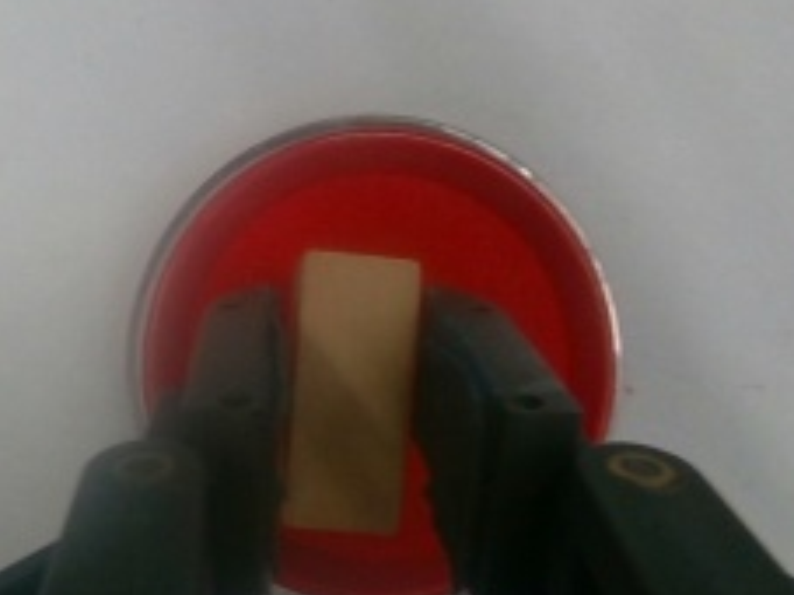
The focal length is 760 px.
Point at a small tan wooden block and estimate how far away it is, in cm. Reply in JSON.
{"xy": [351, 386], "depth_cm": 9.3}
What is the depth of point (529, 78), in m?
0.138
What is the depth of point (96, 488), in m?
0.067
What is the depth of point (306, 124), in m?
0.135
